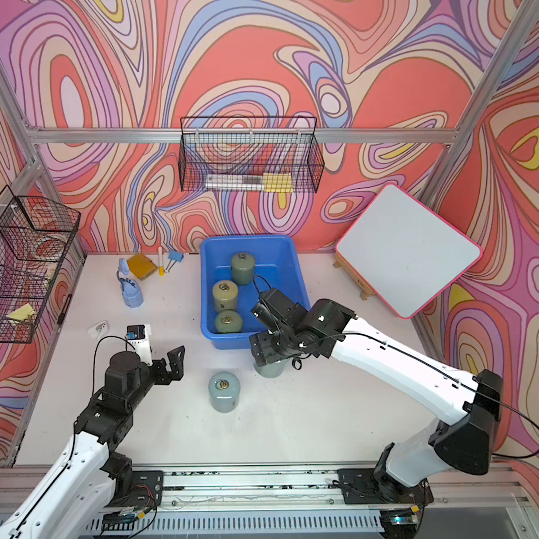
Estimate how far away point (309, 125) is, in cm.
92.1
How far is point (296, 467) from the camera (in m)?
0.781
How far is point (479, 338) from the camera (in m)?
0.861
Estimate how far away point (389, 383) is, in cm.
48.0
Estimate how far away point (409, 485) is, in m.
0.616
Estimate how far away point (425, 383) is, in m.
0.441
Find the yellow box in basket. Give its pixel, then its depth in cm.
(273, 182), 83.6 cm
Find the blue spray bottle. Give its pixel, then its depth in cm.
(131, 293), 102.3 cm
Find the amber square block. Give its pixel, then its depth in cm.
(142, 266), 116.8 cm
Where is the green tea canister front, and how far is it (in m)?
(226, 320), 0.925 m
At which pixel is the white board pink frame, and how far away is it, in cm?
(402, 261), 98.8 cm
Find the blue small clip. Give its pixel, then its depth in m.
(174, 256), 1.218 m
